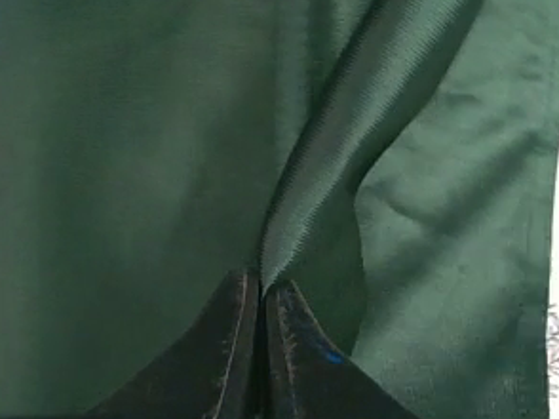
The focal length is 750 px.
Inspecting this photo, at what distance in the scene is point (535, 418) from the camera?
0.706 ft

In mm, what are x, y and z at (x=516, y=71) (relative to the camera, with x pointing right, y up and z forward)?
(63, 37, 198)

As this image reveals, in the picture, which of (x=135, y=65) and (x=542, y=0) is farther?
(x=542, y=0)

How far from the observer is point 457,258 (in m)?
0.201

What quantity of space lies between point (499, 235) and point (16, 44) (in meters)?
0.132

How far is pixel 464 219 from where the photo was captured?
201 millimetres

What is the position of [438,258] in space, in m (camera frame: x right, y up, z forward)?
(0.043, -0.013, 0.201)

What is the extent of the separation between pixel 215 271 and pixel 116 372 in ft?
0.111

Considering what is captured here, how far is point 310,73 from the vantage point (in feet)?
0.614

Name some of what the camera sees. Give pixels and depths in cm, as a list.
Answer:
- napkin (246, 27): 18.1 cm

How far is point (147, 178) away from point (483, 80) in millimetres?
91

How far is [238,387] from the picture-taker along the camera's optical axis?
0.090 metres

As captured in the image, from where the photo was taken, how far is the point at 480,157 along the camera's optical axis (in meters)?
0.199

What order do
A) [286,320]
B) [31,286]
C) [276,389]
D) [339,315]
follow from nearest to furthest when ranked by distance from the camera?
[276,389] < [286,320] < [31,286] < [339,315]

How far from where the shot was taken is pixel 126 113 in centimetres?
17.6

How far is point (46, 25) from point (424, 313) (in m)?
0.120

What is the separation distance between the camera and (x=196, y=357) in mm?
99
